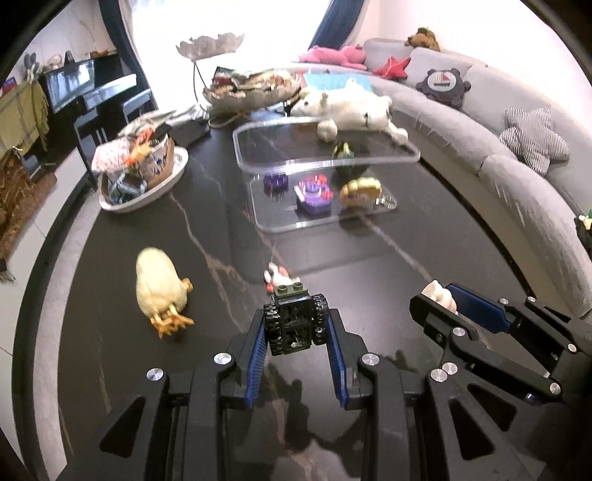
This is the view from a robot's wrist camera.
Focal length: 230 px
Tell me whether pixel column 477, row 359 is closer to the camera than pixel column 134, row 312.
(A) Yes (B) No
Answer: A
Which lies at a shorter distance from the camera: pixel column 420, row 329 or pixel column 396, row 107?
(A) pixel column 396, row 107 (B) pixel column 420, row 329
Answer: B
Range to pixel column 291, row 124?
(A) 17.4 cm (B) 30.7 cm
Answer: B
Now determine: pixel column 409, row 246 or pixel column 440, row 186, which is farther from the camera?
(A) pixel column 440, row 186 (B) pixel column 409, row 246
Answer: A
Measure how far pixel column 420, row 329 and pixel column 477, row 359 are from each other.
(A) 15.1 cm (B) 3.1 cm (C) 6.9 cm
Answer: A
